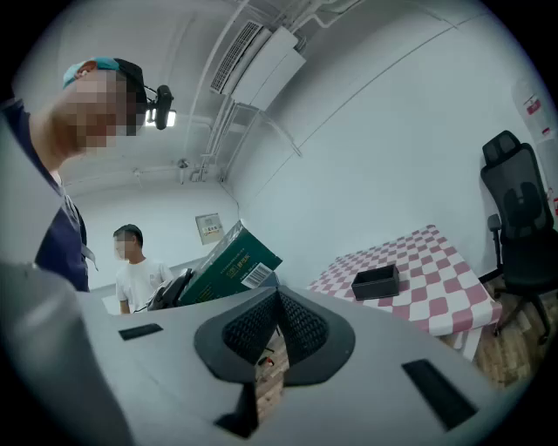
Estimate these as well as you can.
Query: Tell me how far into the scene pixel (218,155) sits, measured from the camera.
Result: Around 1577 millimetres
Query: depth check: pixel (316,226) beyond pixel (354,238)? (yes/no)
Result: Yes
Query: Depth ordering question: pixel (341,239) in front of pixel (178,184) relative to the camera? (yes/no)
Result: Yes
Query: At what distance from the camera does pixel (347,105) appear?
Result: Around 786 millimetres
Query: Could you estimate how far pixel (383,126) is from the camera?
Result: Around 682 millimetres
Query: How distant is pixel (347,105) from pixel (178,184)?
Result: Around 2136 millimetres
